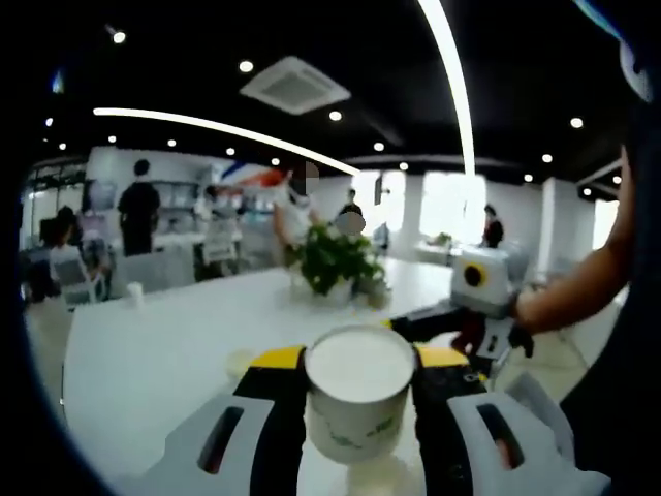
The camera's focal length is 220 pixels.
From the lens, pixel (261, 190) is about 669.8 cm away.
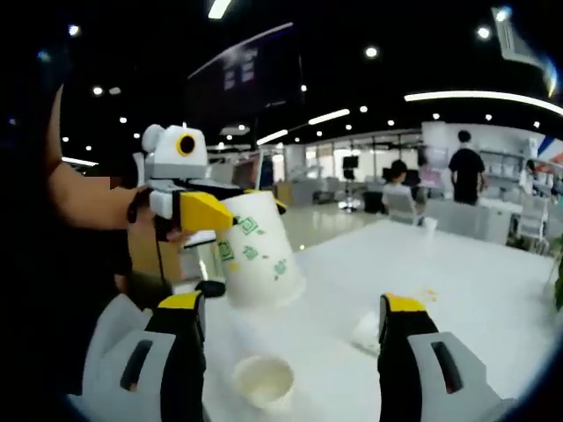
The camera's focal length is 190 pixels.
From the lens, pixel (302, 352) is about 32.0 cm away.
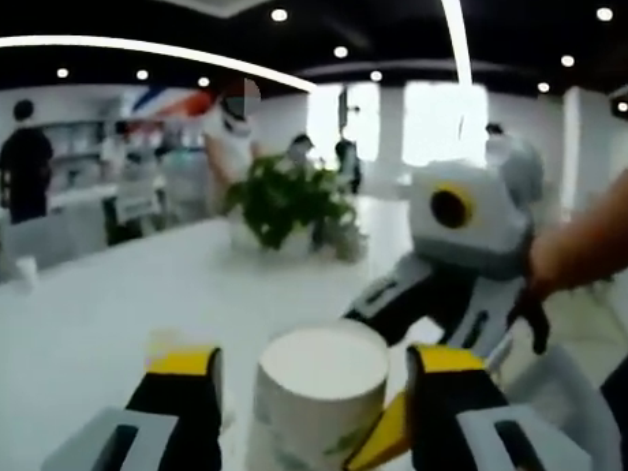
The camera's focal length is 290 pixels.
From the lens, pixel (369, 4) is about 318.9 cm away.
